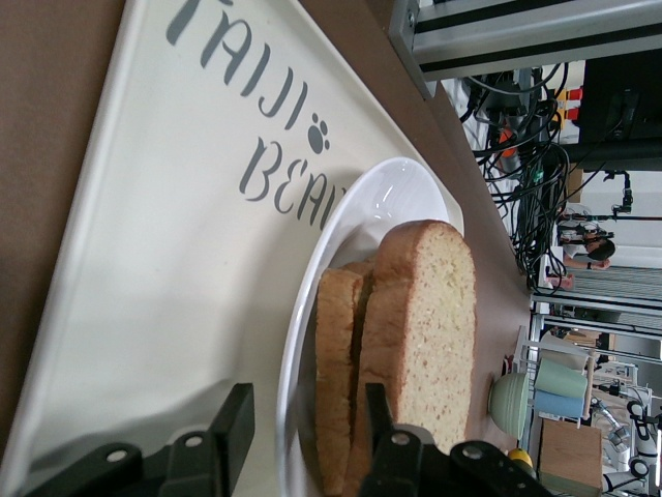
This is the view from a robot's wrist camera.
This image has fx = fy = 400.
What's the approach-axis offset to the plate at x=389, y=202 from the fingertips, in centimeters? 8.1
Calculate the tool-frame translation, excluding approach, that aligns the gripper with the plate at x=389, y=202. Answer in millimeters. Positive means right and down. 43, -85
